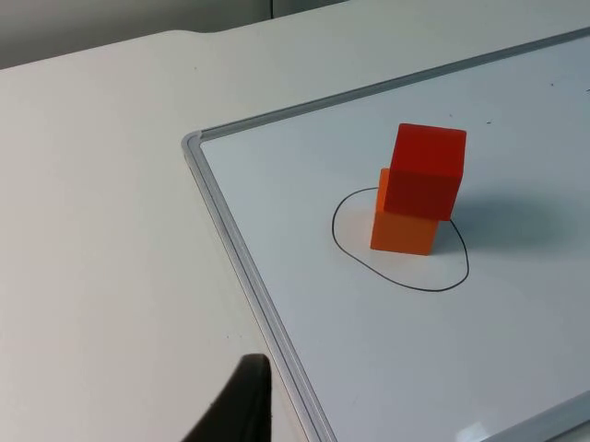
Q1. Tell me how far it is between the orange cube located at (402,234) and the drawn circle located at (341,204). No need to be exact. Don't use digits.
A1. Eight centimetres.

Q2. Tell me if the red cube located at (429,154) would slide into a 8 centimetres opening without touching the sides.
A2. Yes.

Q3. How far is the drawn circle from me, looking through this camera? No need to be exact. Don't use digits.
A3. Fifty-two centimetres.

